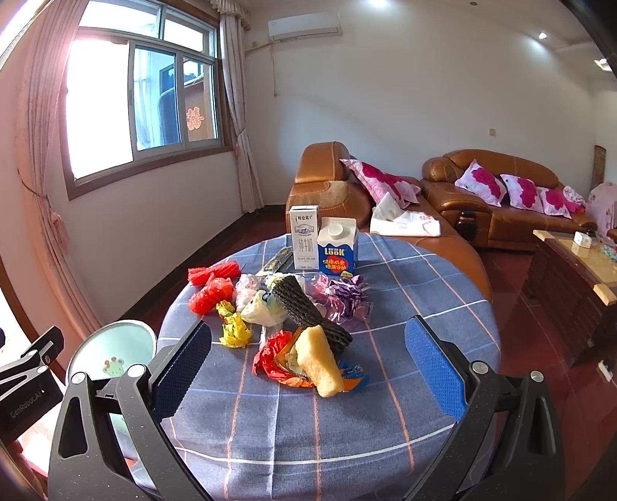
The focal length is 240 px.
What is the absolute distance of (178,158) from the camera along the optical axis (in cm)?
157.2

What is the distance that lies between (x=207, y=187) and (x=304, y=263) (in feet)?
6.054

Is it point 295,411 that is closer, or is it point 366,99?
point 295,411

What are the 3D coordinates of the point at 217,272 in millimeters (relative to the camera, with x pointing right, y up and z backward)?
(-185, -44, -463)

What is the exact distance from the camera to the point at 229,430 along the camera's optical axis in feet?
0.633

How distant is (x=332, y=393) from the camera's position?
21.6 centimetres

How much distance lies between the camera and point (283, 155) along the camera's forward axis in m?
2.609

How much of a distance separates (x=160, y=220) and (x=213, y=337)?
4.848 ft

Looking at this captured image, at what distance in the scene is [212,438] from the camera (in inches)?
7.11

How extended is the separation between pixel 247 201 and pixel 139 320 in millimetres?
1788

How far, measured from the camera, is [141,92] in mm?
1123

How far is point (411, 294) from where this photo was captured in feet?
1.315

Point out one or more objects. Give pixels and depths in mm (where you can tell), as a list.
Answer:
- yellow wrapper (233, 328): 312 mm
- wooden side table (572, 269)
- black foam net (309, 312)
- bin (111, 355): 352 mm

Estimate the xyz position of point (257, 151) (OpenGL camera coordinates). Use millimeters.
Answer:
(-599, 1171, -2630)

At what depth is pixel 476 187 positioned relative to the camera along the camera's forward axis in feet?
5.661

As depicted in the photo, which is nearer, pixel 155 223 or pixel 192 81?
pixel 155 223

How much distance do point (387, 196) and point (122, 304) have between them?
1786 millimetres

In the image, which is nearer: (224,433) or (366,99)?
(224,433)
